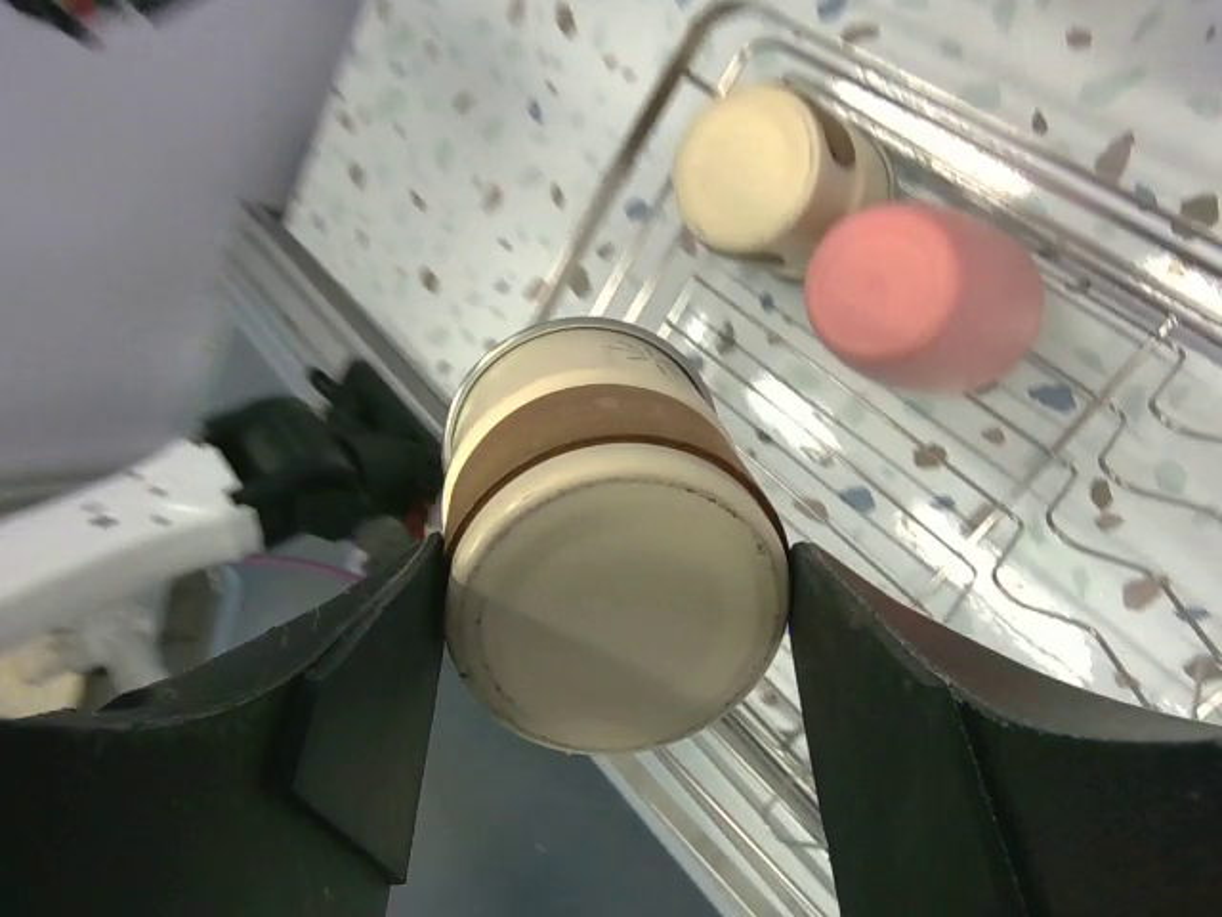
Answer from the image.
Measured side to side, is the red-pink cup at pixel (923, 295) larger than 10cm? Answer yes or no. no
the depth at the red-pink cup at pixel (923, 295)? Roughly is fine. Answer in a sentence. From the look of it, the red-pink cup at pixel (923, 295) is 24cm from the camera.
